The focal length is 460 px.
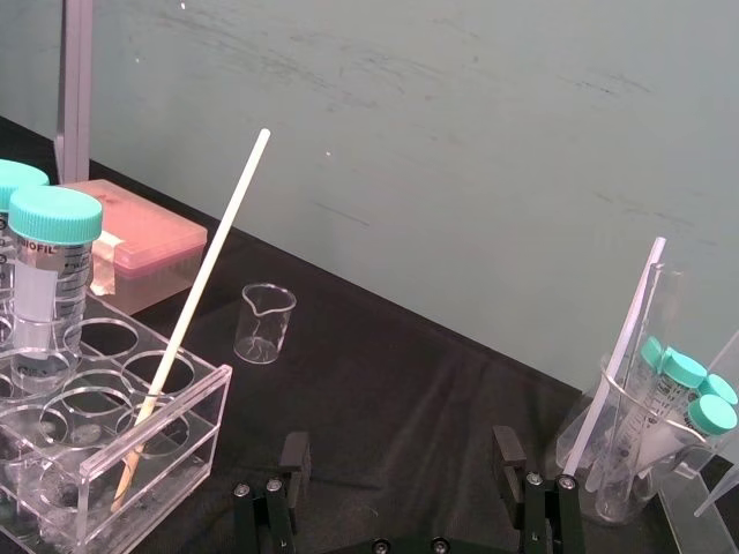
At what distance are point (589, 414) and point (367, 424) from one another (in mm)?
150

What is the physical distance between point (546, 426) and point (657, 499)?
9.4 cm

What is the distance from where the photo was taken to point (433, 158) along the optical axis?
0.70 m

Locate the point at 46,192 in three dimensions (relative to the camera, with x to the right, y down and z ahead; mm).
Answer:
(-144, -41, 198)

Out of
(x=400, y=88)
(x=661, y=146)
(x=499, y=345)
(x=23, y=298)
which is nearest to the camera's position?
(x=23, y=298)

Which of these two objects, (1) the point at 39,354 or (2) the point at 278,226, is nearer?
(1) the point at 39,354

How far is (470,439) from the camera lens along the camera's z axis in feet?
1.13

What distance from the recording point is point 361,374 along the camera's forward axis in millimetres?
372

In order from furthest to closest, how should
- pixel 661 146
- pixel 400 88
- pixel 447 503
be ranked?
pixel 400 88, pixel 661 146, pixel 447 503

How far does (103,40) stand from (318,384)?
842 millimetres

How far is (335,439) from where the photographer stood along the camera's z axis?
30.3 centimetres

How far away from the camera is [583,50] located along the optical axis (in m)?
0.59

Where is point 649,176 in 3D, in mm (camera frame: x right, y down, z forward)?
(377, -149, 617)

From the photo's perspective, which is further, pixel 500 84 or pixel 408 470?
pixel 500 84

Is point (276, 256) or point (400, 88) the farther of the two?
point (400, 88)

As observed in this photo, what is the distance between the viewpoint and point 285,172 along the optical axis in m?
0.79

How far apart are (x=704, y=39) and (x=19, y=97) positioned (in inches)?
47.37

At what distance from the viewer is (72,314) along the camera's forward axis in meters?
0.20

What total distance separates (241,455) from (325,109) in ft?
1.98

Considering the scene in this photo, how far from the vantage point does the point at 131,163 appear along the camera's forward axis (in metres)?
0.90

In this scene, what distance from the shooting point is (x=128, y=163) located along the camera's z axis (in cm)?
89.8

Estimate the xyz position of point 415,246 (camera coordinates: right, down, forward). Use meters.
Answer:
(0.068, -0.063, 0.761)

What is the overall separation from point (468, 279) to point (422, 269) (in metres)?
0.08
